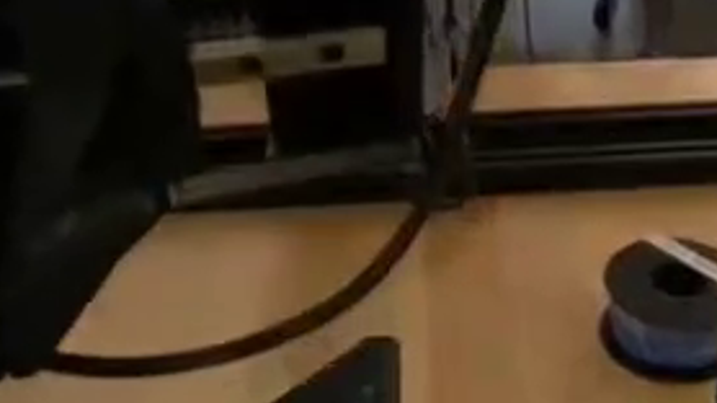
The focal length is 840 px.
depth to the spot at [346, 200] (cm): 51
nearer of the spot at [571, 347] and the spot at [633, 78]: spot at [571, 347]
camera depth of the spot at [653, 171] (cm): 49
closer to viewer the spot at [395, 151] vs the spot at [344, 298]: spot at [395, 151]
est. distance the spot at [215, 71] to the spot at [653, 171] (cm): 35
camera range to the spot at [215, 71] (cm): 22
